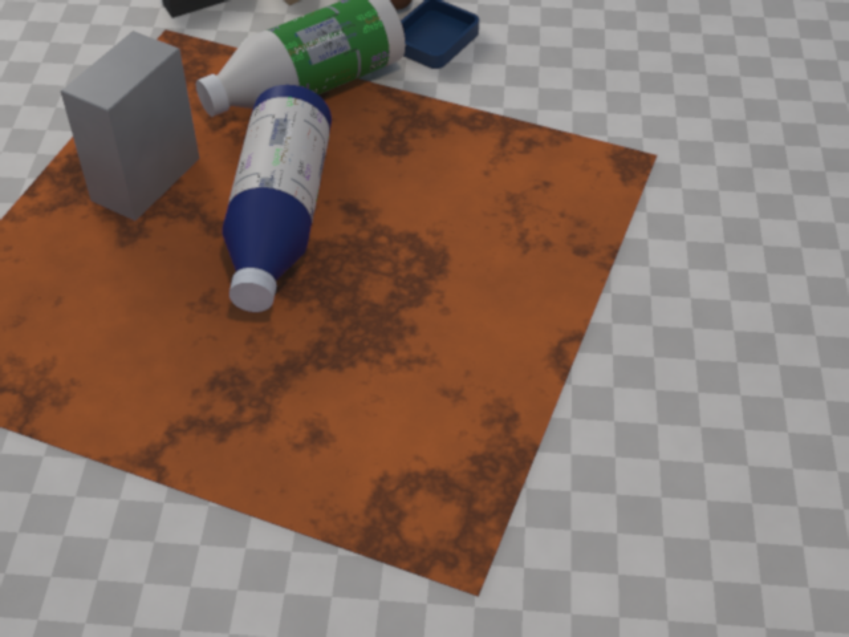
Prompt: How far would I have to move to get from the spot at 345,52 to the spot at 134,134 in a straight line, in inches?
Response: ~8 in

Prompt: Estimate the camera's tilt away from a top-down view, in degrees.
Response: ~40 deg

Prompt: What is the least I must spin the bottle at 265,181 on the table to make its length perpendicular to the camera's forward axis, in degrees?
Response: ~85 deg

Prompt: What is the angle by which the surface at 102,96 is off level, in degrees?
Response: ~0 deg

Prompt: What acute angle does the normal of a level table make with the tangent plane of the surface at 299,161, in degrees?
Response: ~53 deg

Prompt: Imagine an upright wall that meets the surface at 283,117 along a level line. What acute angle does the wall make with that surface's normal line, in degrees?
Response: ~2 deg

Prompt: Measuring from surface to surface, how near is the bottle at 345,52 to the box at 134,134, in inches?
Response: ~1 in

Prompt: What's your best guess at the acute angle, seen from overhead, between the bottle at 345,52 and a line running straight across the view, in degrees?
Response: ~34 deg

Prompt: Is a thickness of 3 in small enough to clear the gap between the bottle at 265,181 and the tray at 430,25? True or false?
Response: True

